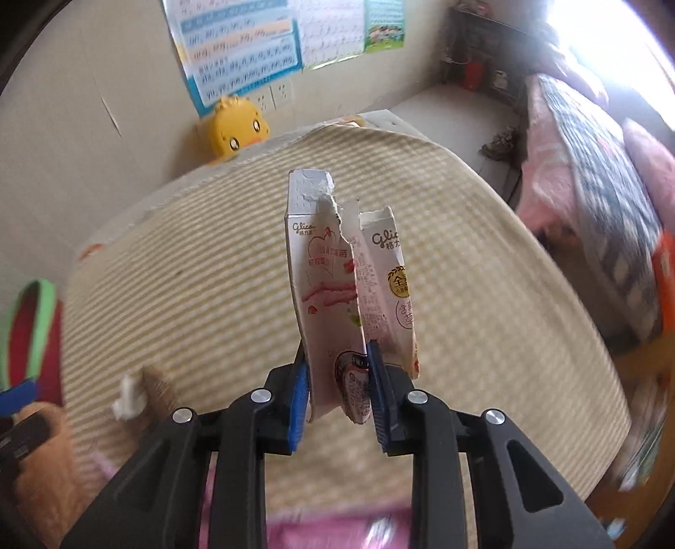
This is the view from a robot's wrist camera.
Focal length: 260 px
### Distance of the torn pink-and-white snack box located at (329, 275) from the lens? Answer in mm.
95

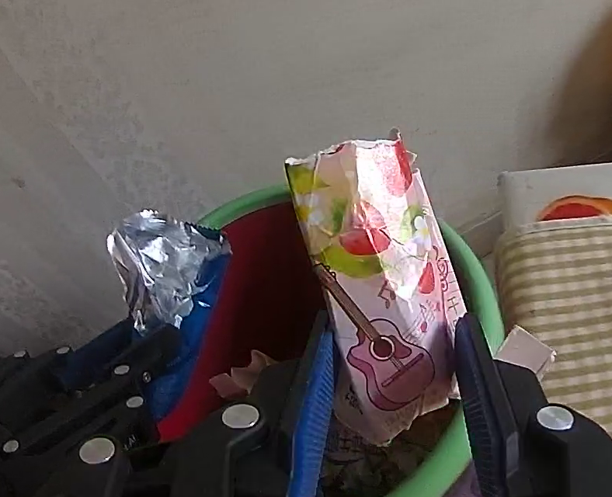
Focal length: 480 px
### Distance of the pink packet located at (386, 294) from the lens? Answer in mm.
112

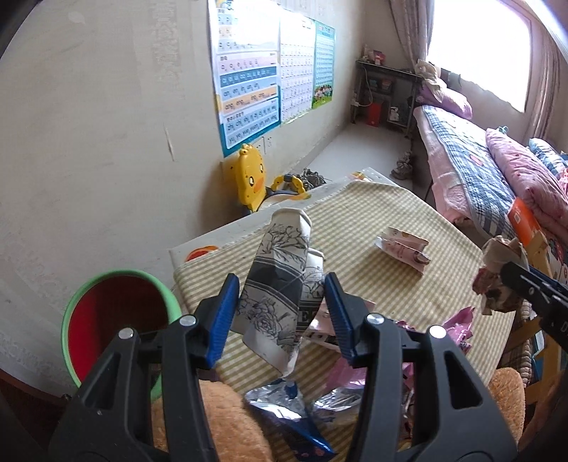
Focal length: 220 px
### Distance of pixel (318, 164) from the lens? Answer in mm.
1480

